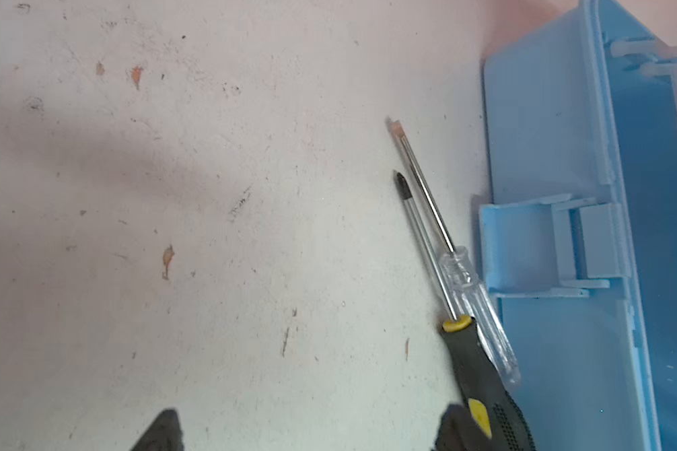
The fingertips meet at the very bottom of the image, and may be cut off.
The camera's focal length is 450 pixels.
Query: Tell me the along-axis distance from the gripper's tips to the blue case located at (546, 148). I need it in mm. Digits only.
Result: 167
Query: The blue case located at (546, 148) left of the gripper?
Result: No
